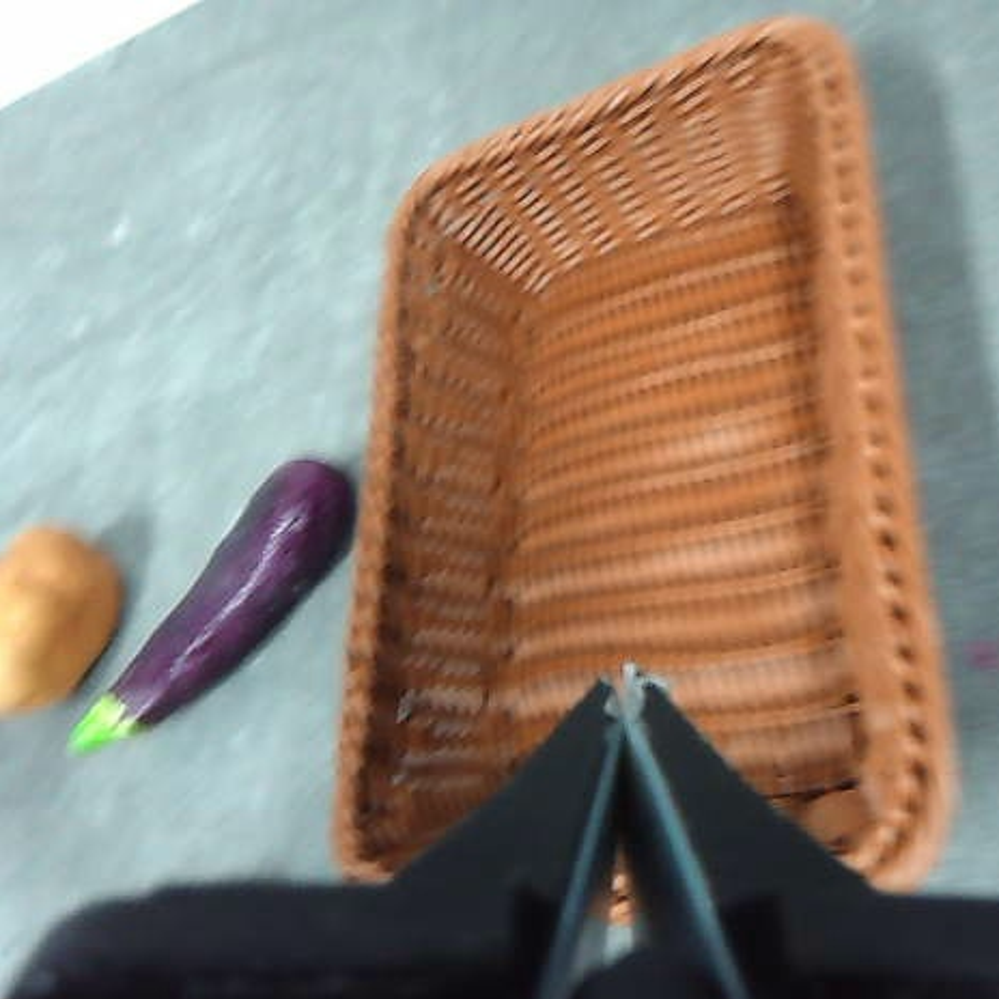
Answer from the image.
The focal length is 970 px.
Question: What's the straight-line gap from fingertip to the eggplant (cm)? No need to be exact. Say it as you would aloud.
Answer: thirty-four centimetres

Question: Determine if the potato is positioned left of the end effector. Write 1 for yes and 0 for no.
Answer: 1

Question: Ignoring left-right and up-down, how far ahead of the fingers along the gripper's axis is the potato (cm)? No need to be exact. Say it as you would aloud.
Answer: twenty-nine centimetres

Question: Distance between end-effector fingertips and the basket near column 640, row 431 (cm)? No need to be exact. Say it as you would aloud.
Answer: twenty-three centimetres

